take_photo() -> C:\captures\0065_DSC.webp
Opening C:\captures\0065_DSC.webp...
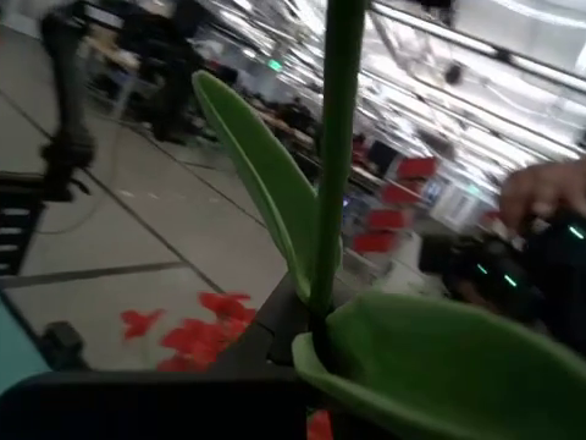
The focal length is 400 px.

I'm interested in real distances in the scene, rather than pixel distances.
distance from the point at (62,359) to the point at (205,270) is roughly 7.9 feet
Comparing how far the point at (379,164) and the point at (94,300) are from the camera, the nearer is the point at (94,300).
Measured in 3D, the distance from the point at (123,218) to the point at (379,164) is 10.1 feet.
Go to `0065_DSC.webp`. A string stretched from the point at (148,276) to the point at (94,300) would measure 1.5 feet.
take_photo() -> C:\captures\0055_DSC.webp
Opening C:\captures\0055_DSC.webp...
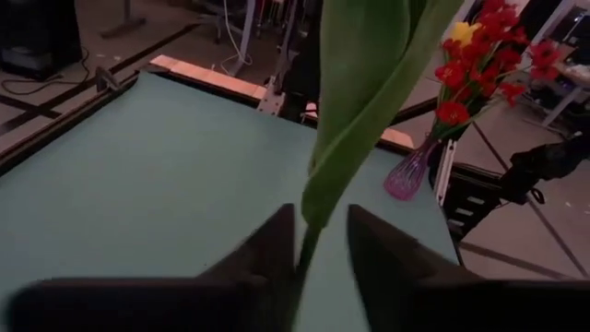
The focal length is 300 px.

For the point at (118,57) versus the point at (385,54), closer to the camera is the point at (385,54).
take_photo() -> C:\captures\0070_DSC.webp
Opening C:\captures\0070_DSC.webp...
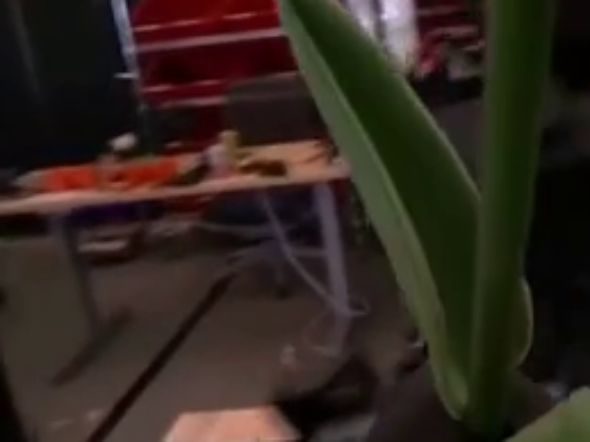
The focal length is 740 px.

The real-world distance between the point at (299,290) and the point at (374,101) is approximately 12.9 feet.
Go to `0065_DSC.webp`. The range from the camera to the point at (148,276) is 7.9 feet.
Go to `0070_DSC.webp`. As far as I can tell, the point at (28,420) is 10.3 feet from the camera.
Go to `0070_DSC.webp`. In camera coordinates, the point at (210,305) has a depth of 13.1 feet.
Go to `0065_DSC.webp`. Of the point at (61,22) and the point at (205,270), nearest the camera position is the point at (61,22).
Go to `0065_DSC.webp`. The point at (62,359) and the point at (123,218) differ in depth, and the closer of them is the point at (62,359).
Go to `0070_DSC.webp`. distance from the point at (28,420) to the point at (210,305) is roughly 3.7 feet
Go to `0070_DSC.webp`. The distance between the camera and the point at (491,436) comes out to 0.3 feet.
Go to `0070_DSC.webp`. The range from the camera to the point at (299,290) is 13.2 feet.
